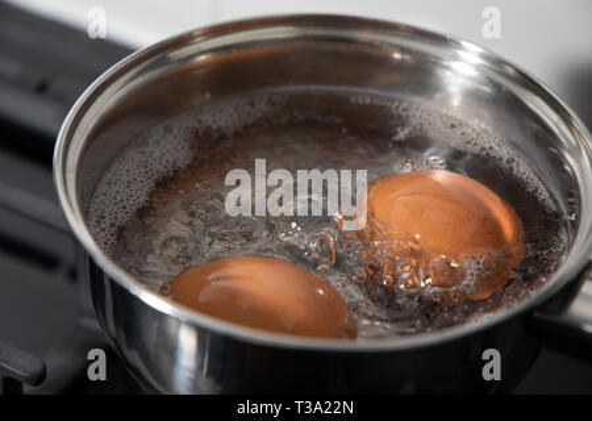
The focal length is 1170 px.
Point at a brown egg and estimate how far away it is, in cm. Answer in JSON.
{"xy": [265, 296], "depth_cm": 33.9}
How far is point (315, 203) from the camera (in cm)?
38.7
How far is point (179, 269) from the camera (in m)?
0.357
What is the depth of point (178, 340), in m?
0.320
